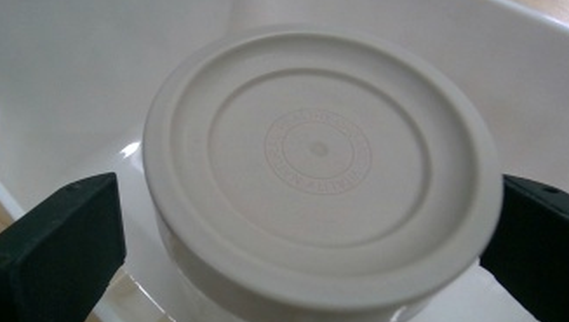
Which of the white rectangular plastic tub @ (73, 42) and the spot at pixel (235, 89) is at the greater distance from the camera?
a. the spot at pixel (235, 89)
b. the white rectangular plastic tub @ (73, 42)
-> b.
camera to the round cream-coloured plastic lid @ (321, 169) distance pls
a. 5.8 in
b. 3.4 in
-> b.
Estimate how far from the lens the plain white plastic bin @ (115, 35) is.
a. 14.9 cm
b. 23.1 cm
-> a.
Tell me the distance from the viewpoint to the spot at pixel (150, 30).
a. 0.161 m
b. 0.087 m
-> a.
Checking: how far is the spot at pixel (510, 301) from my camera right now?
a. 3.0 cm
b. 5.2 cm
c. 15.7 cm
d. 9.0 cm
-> c.
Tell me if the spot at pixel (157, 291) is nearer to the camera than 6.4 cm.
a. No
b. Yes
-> a.
